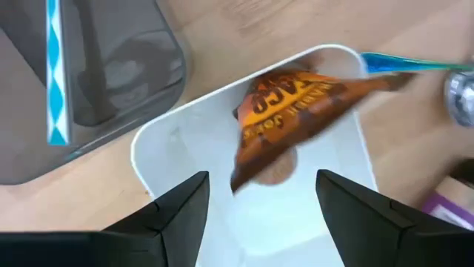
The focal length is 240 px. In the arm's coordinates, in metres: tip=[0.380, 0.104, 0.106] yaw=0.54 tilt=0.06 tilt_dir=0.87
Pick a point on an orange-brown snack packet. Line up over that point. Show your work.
Orange-brown snack packet: at (290, 111)
Spot straight below the gripper: (243, 118)
Offset right in the picture ≈ 0.013 m
Offset up in the picture ≈ 0.030 m
Picture right, in the arm's axes = (cos(yaw), sin(yaw)) = (cos(0.54), sin(0.54)) = (0.858, 0.514)
Picture up, in the arm's axes = (-sin(yaw), cos(yaw)) = (-0.514, 0.858)
Move = offset right × picture right + offset up × picture up = 0.013 × (0.858, 0.514) + 0.030 × (-0.514, 0.858) = (-0.004, 0.032) m
Target = tip + move = (0.380, 0.104) + (-0.004, 0.032) = (0.376, 0.136) m
Length of the move = √((-0.004)² + 0.032²) = 0.032 m
Already lined up (within 0.02 m)? 0.032 ≥ 0.02, so no
